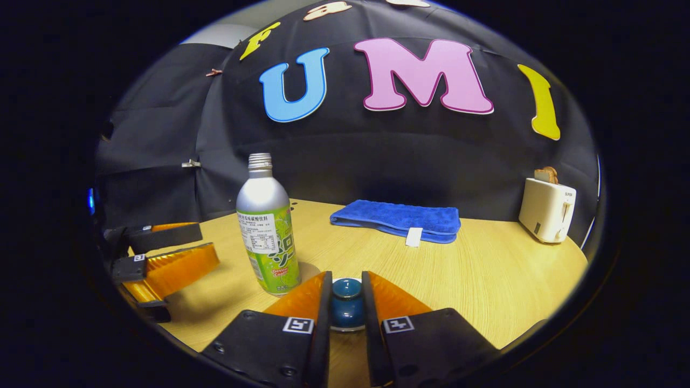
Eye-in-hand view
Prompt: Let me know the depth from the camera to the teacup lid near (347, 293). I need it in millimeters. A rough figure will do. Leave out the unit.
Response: 107

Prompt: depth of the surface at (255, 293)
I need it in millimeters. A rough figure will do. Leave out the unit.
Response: 189

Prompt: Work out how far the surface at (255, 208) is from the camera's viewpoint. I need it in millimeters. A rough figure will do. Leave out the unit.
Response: 148

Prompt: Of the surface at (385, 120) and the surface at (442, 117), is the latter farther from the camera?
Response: no

